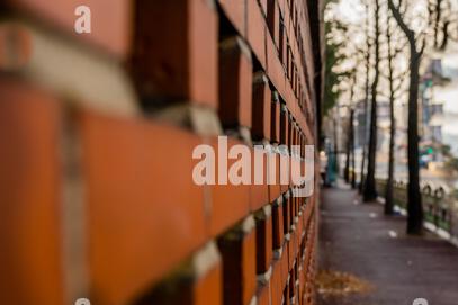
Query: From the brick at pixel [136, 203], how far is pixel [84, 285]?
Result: 33 millimetres.
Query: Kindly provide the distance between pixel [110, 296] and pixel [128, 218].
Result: 27 millimetres.
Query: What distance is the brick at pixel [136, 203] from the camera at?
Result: 362 millimetres.
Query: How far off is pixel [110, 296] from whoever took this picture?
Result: 361 millimetres.
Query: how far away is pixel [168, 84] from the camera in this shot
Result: 368 millimetres.
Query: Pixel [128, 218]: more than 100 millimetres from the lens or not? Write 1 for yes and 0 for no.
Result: 1
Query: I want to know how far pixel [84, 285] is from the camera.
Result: 359 millimetres.
